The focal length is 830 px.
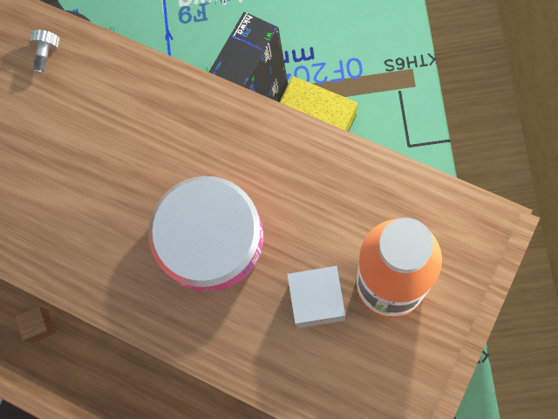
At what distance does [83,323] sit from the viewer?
0.750 m

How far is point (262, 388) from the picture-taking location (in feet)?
2.048

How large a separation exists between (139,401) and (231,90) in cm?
28.4

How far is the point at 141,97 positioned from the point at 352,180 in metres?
0.187

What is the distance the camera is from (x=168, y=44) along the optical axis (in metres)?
1.059

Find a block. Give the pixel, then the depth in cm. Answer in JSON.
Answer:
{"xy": [316, 297], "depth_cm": 60.0}

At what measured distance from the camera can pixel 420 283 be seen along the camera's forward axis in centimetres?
50.6

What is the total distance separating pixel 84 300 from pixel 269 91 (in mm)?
387

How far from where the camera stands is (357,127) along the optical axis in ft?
3.329

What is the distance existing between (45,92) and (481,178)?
4.072ft

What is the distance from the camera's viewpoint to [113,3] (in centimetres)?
107.8

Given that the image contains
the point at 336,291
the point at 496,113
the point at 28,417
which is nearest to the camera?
the point at 336,291

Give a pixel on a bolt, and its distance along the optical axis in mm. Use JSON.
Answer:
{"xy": [43, 48], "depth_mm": 684}

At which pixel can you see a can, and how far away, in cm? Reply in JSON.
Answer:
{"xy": [206, 233], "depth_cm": 61.9}

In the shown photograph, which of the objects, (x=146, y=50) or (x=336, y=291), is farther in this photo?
(x=146, y=50)

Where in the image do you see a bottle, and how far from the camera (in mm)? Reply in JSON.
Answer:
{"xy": [398, 267], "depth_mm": 473}

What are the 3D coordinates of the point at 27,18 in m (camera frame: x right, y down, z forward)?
(-0.216, -0.164, 0.710)

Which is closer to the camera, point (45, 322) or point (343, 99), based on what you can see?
point (45, 322)

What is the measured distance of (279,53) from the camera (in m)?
0.908

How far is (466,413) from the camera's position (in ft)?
3.049

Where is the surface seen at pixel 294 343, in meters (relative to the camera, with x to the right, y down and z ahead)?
(0.012, 0.101, 0.630)
